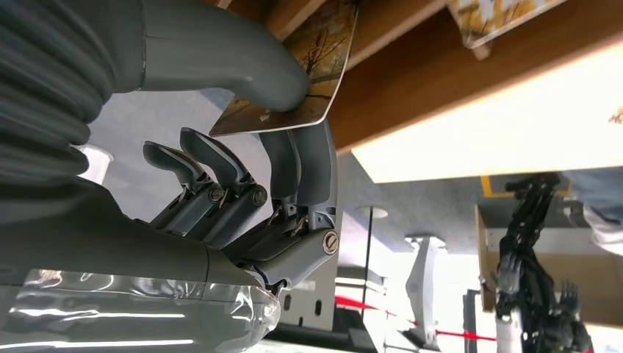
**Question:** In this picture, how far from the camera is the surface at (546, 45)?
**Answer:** Around 10.1 cm.

